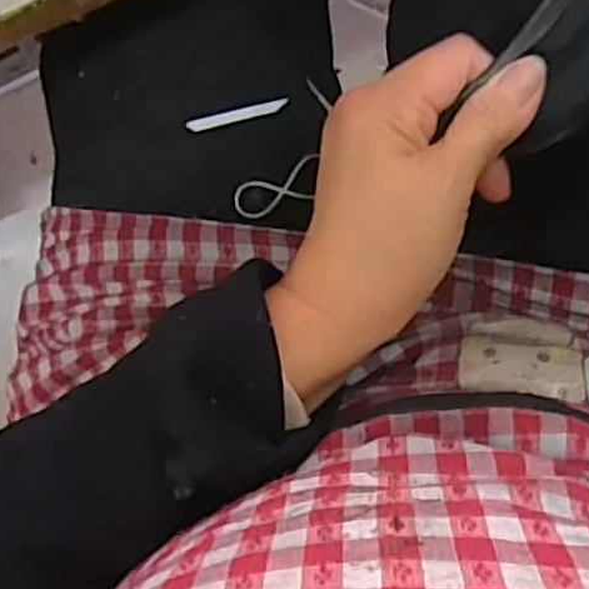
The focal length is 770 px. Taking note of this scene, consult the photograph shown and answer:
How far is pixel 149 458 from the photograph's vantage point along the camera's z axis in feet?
0.860

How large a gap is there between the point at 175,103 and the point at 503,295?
18.8 centimetres

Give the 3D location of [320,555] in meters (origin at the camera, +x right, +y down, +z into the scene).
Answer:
(0.007, 0.062, 0.186)

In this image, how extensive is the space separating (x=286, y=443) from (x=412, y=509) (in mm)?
83

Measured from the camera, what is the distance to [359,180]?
27.0 cm

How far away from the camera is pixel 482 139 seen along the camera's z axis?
0.898ft

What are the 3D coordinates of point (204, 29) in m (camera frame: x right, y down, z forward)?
(-0.044, -0.134, 0.389)

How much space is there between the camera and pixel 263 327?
27.2 centimetres

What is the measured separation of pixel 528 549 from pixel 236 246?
0.234 m

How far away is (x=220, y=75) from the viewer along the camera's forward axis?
397 millimetres

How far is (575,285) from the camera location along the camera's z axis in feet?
1.101

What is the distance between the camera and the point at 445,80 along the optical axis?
0.911 ft

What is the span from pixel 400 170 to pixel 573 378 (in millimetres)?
107

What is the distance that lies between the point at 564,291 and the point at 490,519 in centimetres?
16.9

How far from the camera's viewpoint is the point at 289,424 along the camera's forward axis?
0.286 m

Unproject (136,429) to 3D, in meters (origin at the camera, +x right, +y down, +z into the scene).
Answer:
(-0.052, 0.045, 0.267)

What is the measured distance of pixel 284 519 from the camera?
21.0 centimetres
